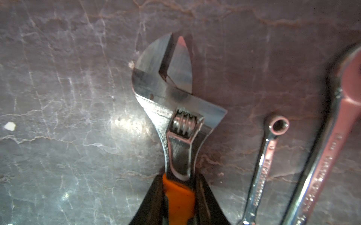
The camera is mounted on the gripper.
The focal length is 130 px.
The forward distance from the fingertips along the tool axis to the adjustable wrench near [171, 93] is 12 mm.
The side of the gripper that the larger spanner near [322, 156] is on is the right.
In the plane perpendicular to the gripper's axis, the tool must move to align with the adjustable wrench near [171, 93] by 5 mm left and 62 mm up.
To aim directly at the larger spanner near [322, 156], the end effector must shift, in its own camera frame, up.
